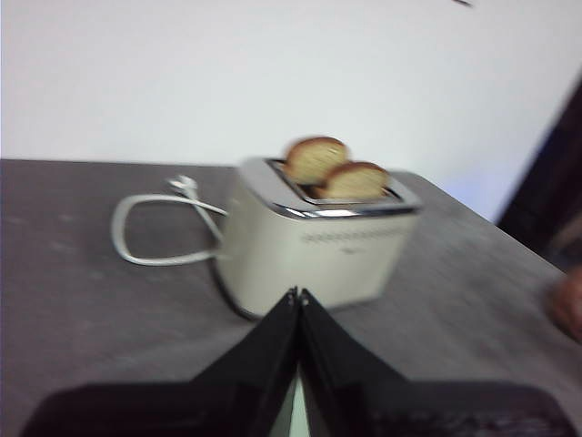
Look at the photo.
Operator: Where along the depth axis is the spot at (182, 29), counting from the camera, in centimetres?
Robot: 75.0
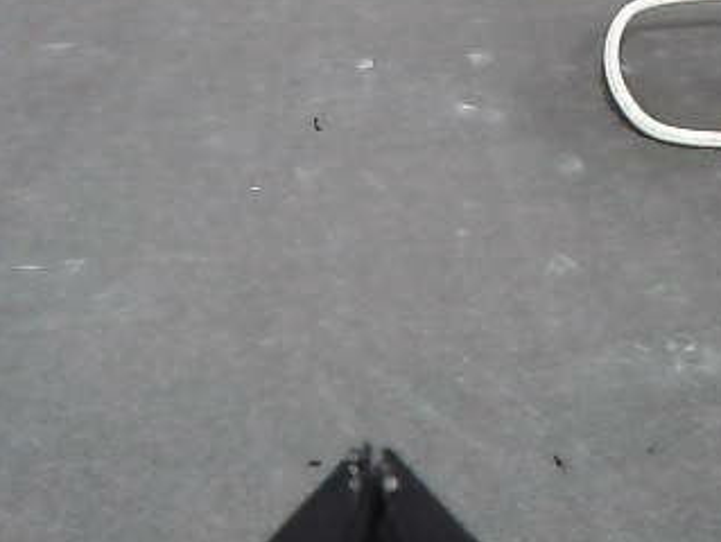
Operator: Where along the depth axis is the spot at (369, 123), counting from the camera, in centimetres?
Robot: 51.6
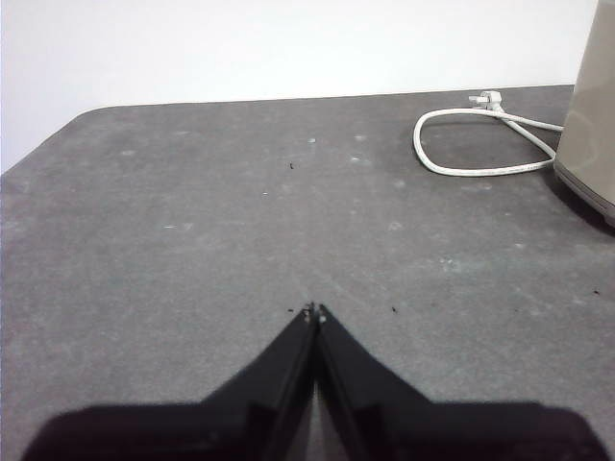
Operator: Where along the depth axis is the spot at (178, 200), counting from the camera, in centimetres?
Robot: 45.3
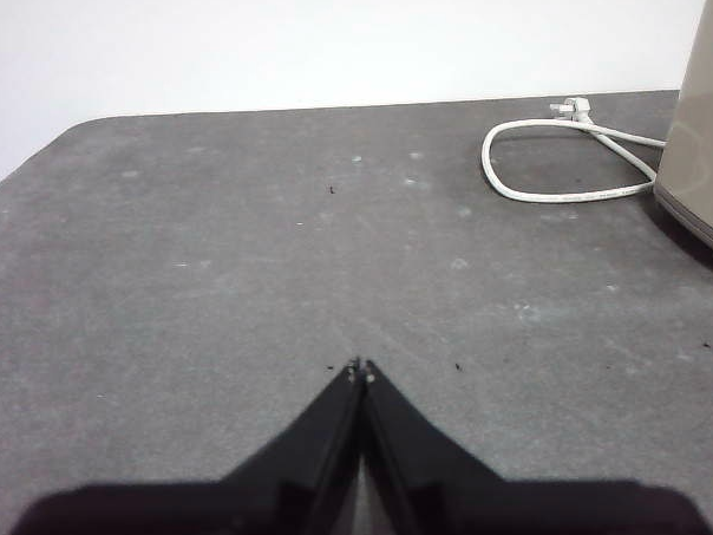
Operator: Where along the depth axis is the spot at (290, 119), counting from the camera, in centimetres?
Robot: 71.1
